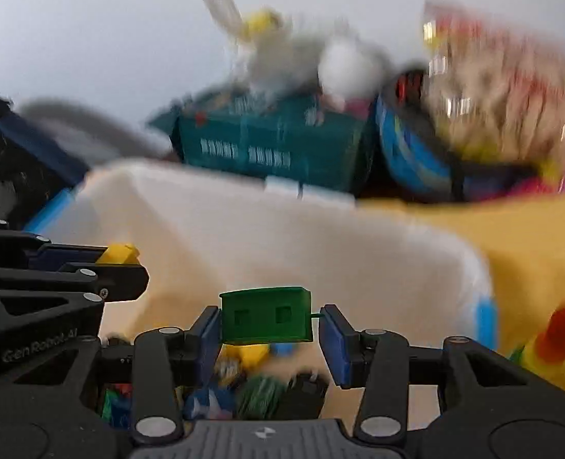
is the camera less than 500 mm away from the container at <275, 210>
Reply YES or NO.
Answer: YES.
Looking at this photo, what's the depth of the green brick at <265, 315> in millimetres?
Answer: 132 mm.
What's the depth of the surface at <512, 321> in this frame in millimetres?
Answer: 297 mm.
distance camera the surface at <224, 216>
(in millimetres)
Answer: 259 mm.
